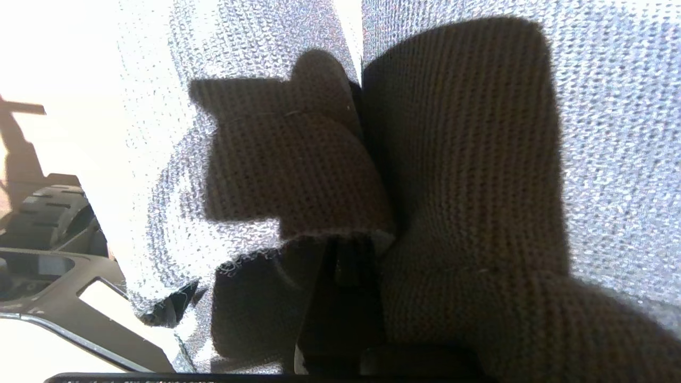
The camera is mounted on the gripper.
[request] Please verify whether the lens is less than 100 mm from the spot at x=126, y=346. Yes or no?
[reply] No
[request] Taking depth into account, what's the distance between the spot at x=84, y=358 and the spot at x=89, y=275?
[reply] Just about 66 mm.
[request] In this photo, does the spot at x=89, y=275 lie less than 700 mm from the point the shot was taken from? Yes or no?
[reply] Yes
[request] Tell me the distance from the viewpoint to the spot at x=84, y=358.
[reply] The camera is 238 mm from the spot at x=84, y=358.
[request] Estimate, in the real 3D scene, the distance from the spot at x=126, y=346 to the spot at x=73, y=281.
[reply] Somewhere around 67 mm.
[request] How far is the spot at x=72, y=336 from where the picture was taken?
[reply] Looks like 235 mm.
